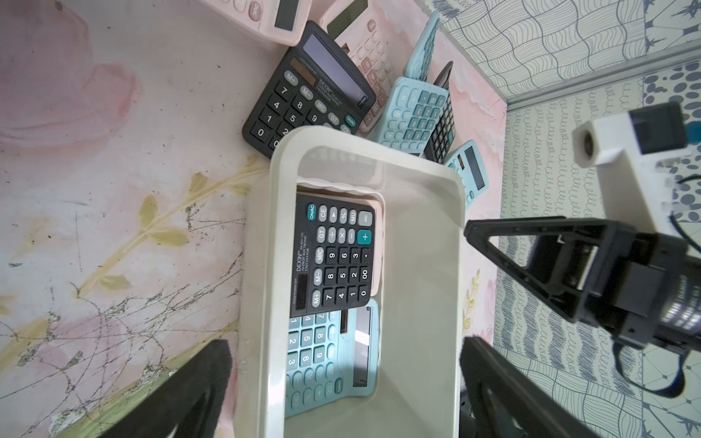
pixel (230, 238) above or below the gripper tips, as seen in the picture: above
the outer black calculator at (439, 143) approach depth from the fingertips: 15.8 in
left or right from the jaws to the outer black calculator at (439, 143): right
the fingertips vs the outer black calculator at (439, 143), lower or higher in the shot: lower
